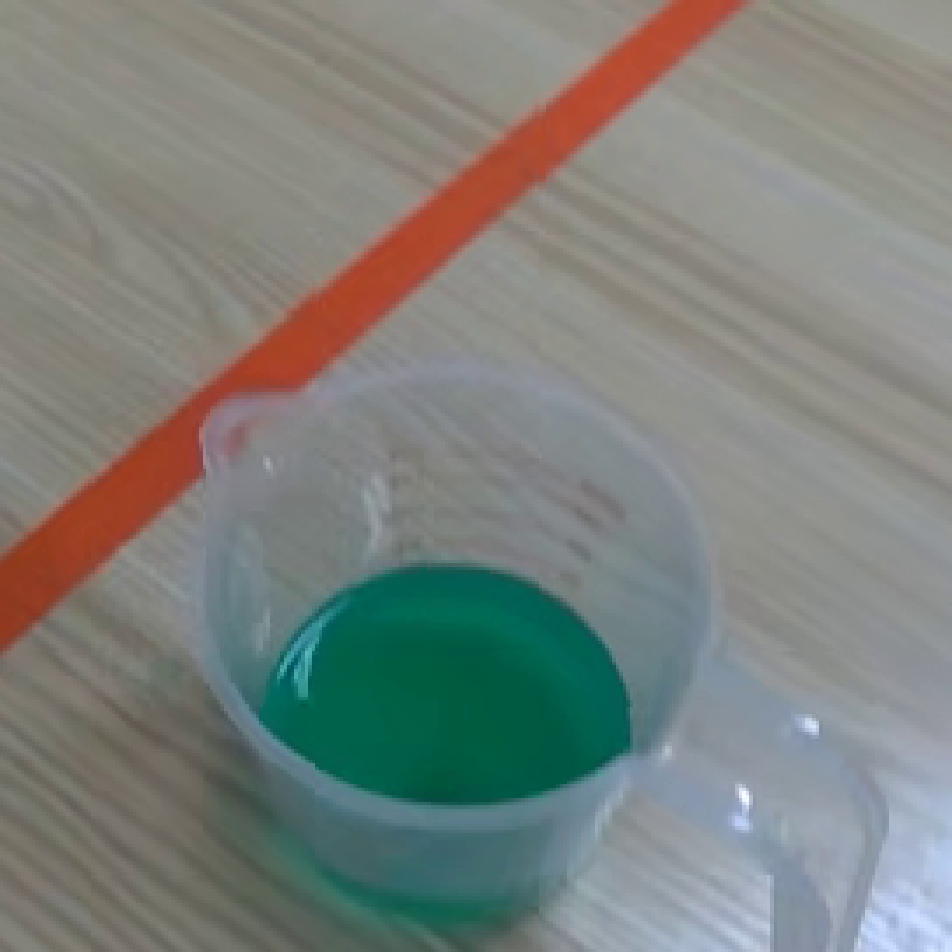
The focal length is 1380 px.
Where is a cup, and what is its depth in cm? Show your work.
Pixel: (488, 470)
Edge pixels: (463, 913), (609, 413)
Span in pixels = sqrt((609 - 463)^2 + (913 - 413)^2) = 521 px
Physical span ≈ 10.5 cm
Distance = focal length * physical span / span in pixels = 1380 * 10.5 / 521 = 27.8 cm
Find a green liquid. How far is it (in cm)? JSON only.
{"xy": [442, 684], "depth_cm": 29.5}
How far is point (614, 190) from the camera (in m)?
0.419
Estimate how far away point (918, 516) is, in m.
0.367
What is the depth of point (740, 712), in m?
0.326
